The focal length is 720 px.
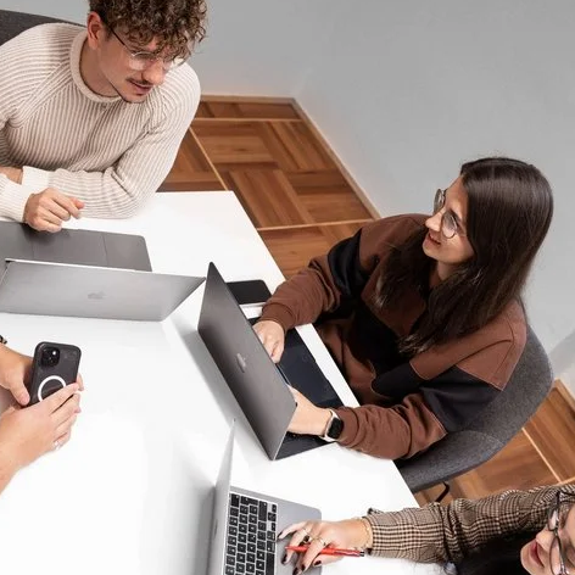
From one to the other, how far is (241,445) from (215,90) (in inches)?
99.7

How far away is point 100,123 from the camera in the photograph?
169 centimetres

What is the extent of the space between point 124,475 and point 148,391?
0.19 metres

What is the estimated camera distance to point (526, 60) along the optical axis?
277 centimetres

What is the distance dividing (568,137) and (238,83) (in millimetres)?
1604

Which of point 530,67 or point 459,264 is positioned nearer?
point 459,264

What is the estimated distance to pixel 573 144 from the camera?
8.75 feet

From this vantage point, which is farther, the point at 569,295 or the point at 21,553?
the point at 569,295

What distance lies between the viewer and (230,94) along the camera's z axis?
142 inches

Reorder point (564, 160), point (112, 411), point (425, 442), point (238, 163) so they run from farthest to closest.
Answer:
point (238, 163)
point (564, 160)
point (425, 442)
point (112, 411)

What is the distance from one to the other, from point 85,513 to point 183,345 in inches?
17.2

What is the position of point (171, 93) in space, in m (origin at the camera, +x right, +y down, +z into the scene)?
(-0.27, -0.45, 1.69)

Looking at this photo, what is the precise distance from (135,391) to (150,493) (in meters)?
0.22

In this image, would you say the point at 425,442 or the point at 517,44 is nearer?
the point at 425,442

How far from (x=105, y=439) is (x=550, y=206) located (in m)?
0.99

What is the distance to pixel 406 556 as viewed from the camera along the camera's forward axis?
1.33m

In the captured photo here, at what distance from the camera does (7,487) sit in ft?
3.65

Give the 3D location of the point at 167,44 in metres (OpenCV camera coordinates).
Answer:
(-0.24, -0.49, 1.47)

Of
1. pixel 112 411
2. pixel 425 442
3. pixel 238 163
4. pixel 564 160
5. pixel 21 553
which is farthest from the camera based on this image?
pixel 238 163

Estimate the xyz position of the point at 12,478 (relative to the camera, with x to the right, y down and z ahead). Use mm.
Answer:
(-439, 305, 1125)

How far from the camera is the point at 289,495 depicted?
1329 mm

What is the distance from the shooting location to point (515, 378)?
159 cm

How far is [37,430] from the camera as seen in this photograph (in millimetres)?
1140
